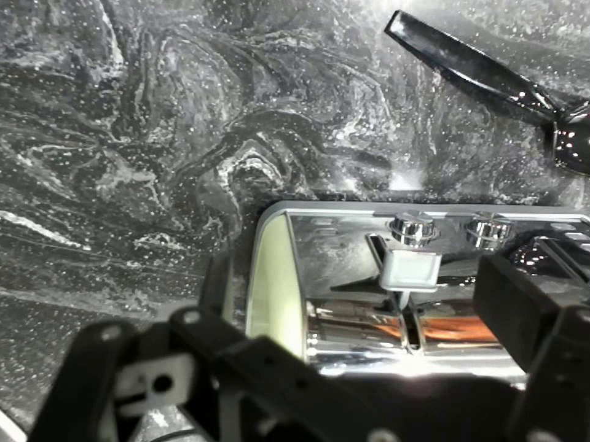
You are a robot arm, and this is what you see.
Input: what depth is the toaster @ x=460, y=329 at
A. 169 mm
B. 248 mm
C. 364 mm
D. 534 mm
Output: B
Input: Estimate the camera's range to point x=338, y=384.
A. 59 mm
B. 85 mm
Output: B
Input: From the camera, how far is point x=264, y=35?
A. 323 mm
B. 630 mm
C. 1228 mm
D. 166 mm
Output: A
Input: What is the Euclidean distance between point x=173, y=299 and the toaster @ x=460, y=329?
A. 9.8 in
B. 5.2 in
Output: A
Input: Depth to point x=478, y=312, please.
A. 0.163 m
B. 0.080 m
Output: A
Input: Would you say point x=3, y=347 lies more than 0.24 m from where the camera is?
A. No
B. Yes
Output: B
